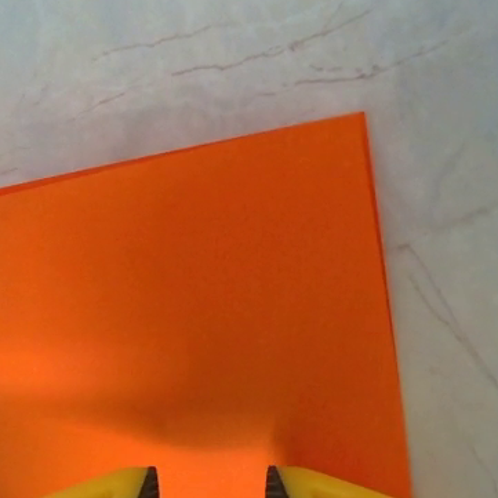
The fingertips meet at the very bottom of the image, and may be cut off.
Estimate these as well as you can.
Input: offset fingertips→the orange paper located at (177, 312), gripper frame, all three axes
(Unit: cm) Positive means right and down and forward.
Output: (-1, -3, 1)
